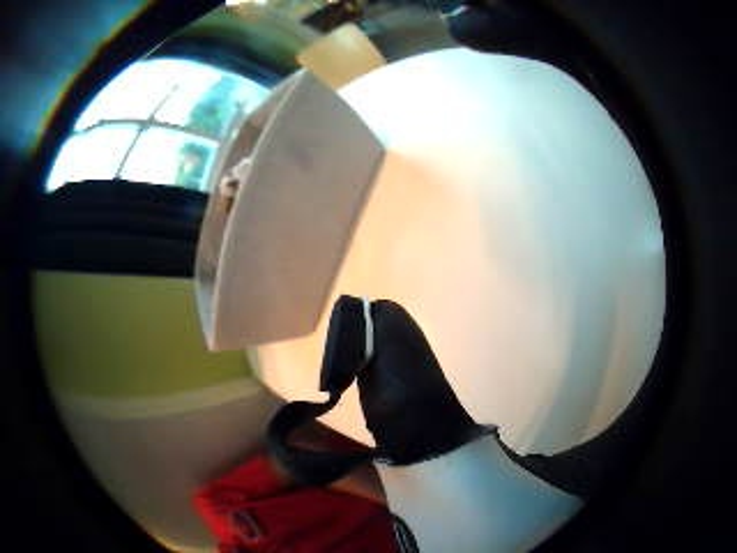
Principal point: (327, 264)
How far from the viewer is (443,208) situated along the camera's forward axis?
187 millimetres

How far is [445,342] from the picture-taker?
0.169 m

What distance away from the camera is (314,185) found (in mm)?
198

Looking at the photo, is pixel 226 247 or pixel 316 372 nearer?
pixel 226 247

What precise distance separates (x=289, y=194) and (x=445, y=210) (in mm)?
184

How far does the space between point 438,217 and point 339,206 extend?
0.419 ft

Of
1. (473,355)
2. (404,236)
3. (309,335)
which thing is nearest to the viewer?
(473,355)

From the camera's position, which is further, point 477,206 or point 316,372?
point 316,372

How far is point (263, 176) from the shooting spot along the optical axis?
0.158 m

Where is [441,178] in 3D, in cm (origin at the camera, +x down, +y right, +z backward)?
(-11.1, 14.7, -19.2)

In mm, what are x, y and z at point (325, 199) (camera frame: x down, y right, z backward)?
(-82, -2, -216)

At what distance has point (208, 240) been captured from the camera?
341 millimetres

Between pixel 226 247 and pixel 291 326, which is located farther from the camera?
pixel 291 326

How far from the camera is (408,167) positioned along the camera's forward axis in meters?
0.223

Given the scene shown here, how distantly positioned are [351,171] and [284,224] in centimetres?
11.8

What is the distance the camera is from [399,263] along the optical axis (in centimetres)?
22.1

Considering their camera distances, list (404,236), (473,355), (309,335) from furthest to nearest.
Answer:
(309,335) > (404,236) > (473,355)

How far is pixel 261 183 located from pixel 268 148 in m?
0.035

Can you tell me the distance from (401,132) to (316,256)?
244mm

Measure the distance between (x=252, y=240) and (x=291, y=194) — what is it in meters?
0.065

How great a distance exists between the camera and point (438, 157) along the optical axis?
194 millimetres

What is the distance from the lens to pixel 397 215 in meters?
0.230

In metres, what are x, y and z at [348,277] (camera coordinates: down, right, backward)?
(0.020, 0.033, -0.270)
